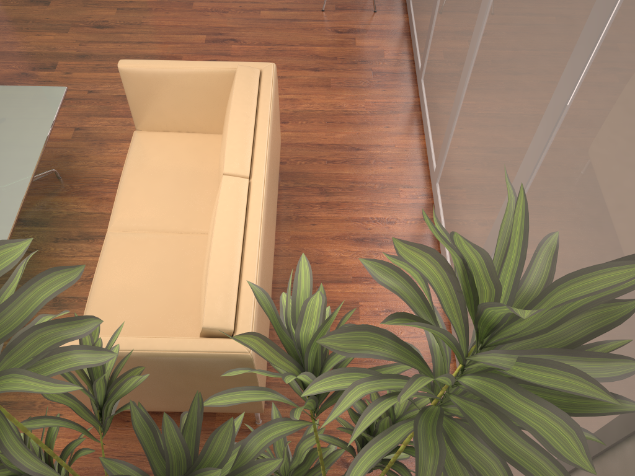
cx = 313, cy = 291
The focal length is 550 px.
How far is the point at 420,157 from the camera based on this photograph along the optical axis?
3735 millimetres

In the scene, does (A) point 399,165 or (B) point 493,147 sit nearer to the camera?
(B) point 493,147

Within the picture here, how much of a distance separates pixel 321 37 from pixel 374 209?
72.7 inches

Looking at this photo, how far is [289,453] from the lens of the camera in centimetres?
214

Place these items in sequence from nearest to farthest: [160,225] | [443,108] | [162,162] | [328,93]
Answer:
[160,225], [162,162], [443,108], [328,93]

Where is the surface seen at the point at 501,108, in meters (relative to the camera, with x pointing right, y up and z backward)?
(0.78, 0.76, -2.28)

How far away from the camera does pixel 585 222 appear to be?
1.56 metres

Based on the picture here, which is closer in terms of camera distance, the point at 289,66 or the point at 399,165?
the point at 399,165

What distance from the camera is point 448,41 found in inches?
126

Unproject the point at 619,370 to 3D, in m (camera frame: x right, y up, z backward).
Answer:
(0.54, -0.14, -0.97)

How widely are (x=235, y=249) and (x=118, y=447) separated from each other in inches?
46.7

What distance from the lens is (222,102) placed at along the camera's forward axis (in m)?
3.11

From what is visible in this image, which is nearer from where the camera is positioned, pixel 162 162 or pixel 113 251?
pixel 113 251

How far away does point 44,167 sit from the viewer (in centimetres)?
364

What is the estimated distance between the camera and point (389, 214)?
347 cm

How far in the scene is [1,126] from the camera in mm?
3042

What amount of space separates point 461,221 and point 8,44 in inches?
152

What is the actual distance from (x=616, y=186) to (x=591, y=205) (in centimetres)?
13

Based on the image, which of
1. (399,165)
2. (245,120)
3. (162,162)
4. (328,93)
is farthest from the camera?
(328,93)

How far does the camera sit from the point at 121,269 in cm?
270

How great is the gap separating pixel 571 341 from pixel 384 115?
128 inches

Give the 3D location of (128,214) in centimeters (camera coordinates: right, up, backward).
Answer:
(-98, 40, -290)

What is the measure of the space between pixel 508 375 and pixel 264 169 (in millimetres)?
1786
